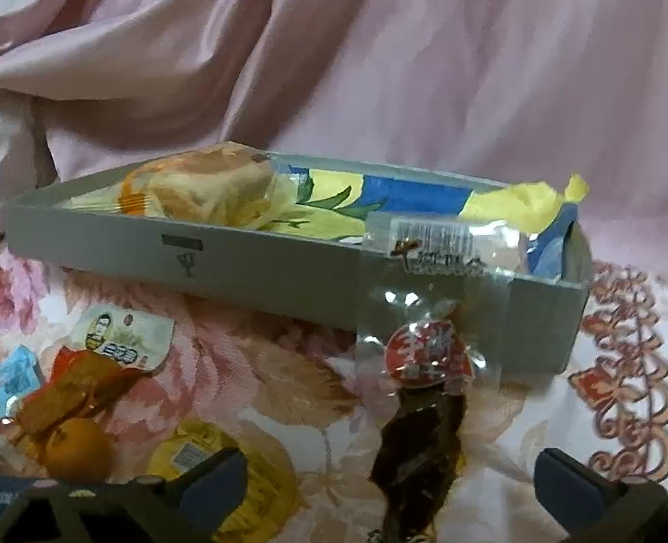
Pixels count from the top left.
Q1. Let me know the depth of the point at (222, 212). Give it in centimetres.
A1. 24.6 centimetres

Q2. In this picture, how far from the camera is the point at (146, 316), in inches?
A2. 10.5 inches

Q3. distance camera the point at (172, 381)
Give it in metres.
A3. 0.246 metres

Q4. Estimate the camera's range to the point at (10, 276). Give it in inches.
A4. 12.6 inches

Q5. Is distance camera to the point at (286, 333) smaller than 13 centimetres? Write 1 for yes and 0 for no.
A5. 0

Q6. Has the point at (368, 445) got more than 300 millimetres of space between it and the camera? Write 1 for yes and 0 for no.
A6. 0

